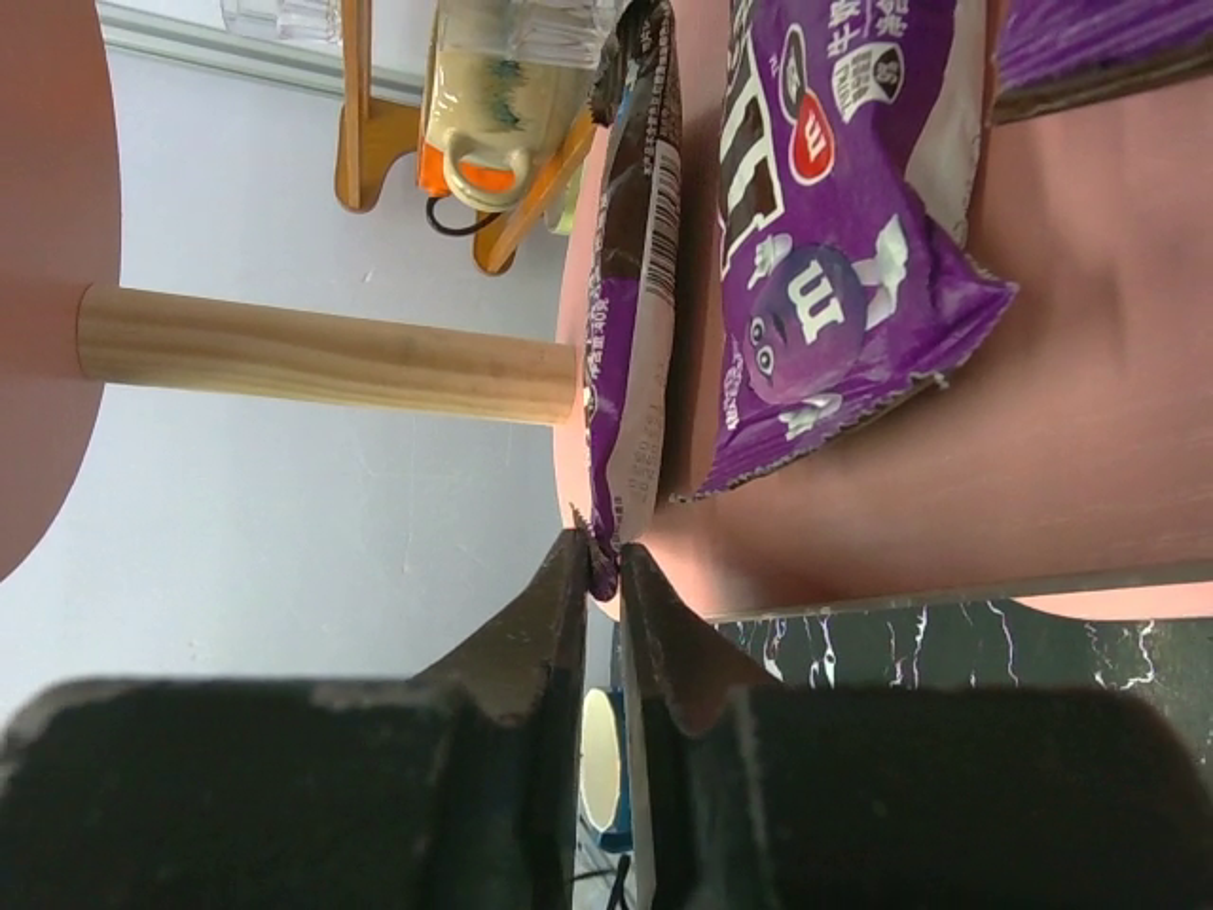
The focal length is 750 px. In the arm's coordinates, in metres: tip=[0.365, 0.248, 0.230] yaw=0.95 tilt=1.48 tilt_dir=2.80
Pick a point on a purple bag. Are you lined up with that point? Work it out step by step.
Purple bag: at (853, 294)
Spot straight below the gripper: (700, 568)
Error right in the image ≈ 0.077 m
Error up in the image ≈ 0.013 m
Image right, in the arm's axes = (cos(yaw), sin(yaw)) = (cos(0.95), sin(0.95)) = (0.582, 0.813)
Image up, in the arm's axes = (-sin(yaw), cos(yaw)) = (-0.813, 0.582)
Move = error right * image right + error up * image up = 0.077 * (0.582, 0.813) + 0.013 * (-0.813, 0.582) = (0.034, 0.070) m
Goal = tip + move = (0.365, 0.248) + (0.034, 0.070) = (0.399, 0.318) m
Distance to move = sqrt(0.034^2 + 0.070^2) = 0.078 m
Lined up (within 0.02 m)? 0.078 >= 0.02, so no
